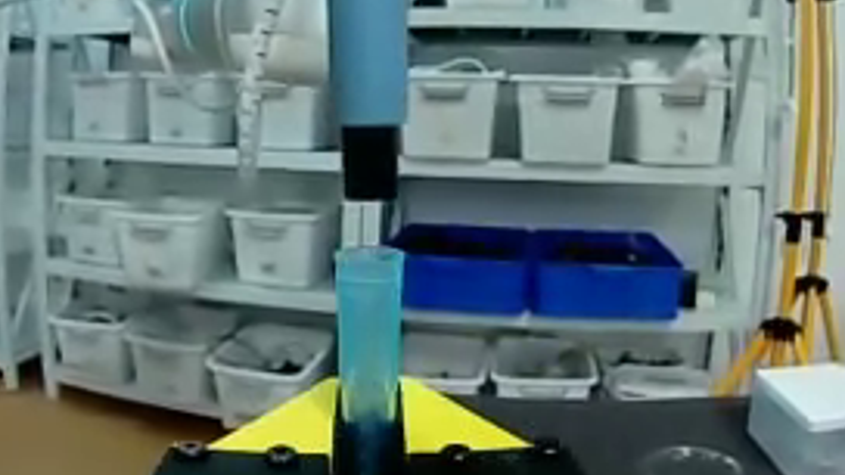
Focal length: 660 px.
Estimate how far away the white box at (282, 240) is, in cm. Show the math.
Physical size ≈ 24.1 cm
Opposite edges: (282, 206), (282, 284)
Apparent size = 284 − 206 = 78 px
Depth = focal length × physical size ÷ apparent size = 660 × 24.1 ÷ 78 = 203.9 cm
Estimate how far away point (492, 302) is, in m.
1.75
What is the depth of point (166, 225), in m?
1.87
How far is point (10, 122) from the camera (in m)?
2.29
